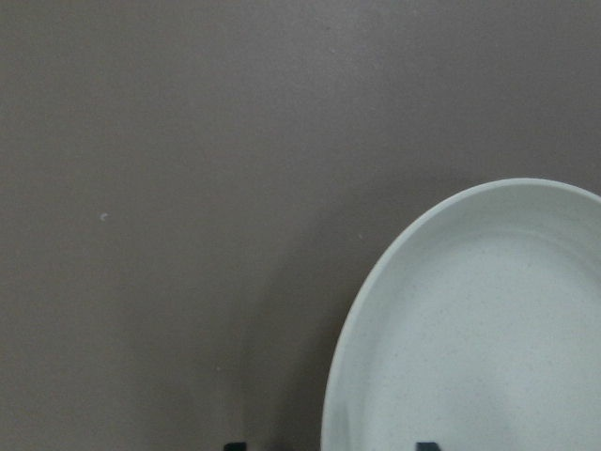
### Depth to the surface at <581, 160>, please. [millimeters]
approx. 232 millimeters

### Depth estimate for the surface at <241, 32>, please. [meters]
approx. 0.185 meters

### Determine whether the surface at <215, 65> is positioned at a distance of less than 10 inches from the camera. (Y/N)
Y

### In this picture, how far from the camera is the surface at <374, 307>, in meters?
approx. 0.168 meters

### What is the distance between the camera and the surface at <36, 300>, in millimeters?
approx. 147 millimeters

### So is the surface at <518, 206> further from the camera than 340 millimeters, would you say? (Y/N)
N

